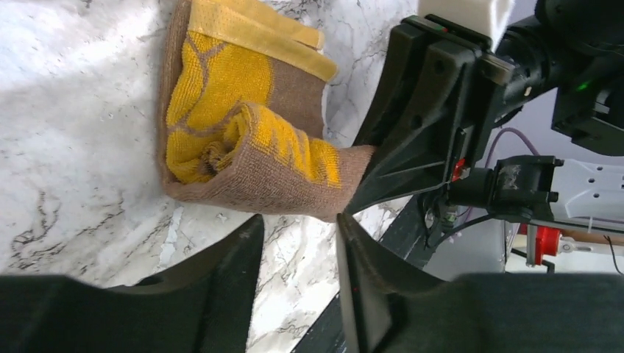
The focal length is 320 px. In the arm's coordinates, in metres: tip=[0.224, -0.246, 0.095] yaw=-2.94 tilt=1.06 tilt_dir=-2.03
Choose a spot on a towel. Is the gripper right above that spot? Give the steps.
Towel: at (248, 159)
Going straight down, the gripper lands at: (204, 198)
Error right in the picture ~ -0.015 m (measured parallel to the ground, though from here the point appears right of the landing spot)
Error up in the picture ~ 0.028 m
Picture right, in the arm's axes = (cos(yaw), sin(yaw)) = (cos(-2.94), sin(-2.94)) = (-0.980, -0.200)
Picture up, in the arm's axes = (-sin(yaw), cos(yaw)) = (0.200, -0.980)
Move = error right * picture right + error up * picture up = -0.015 * (-0.980, -0.200) + 0.028 * (0.200, -0.980) = (0.020, -0.024) m
New position = tip + move = (0.224, -0.246) + (0.020, -0.024) = (0.244, -0.270) m
Length of the move = sqrt(0.020**2 + (-0.024)**2) = 0.031 m
Lined up (within 0.02 m)? 0.031 >= 0.02, so no
